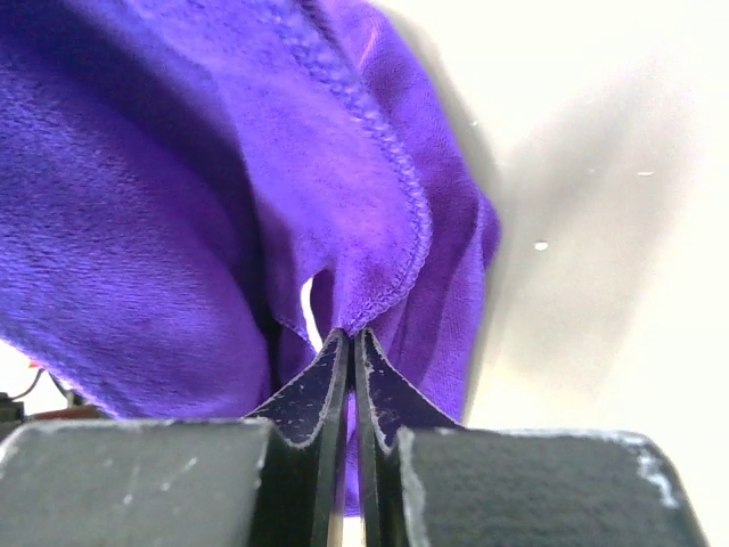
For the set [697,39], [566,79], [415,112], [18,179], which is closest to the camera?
[18,179]

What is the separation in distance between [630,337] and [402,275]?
97 mm

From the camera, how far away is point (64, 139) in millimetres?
108

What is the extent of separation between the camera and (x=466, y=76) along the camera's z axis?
20.9 cm

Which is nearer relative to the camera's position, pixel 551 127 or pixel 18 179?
pixel 18 179

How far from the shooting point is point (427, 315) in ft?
0.650

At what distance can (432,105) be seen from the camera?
20.5cm

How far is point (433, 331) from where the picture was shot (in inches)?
7.74

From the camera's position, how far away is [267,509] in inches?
1.26

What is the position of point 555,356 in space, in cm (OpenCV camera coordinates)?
(7.7, 3.2, 17.9)

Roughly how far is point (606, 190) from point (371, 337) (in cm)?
11.0

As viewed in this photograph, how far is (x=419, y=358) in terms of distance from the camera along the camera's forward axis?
0.652 ft

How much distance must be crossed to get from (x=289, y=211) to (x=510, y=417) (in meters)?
0.126

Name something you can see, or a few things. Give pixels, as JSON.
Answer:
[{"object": "purple towel", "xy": [172, 205]}]

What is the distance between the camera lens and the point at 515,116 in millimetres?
193

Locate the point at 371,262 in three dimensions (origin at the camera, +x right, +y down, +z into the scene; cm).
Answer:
(0.2, -0.4, 13.7)

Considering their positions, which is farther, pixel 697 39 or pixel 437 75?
pixel 437 75

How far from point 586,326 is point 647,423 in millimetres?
39
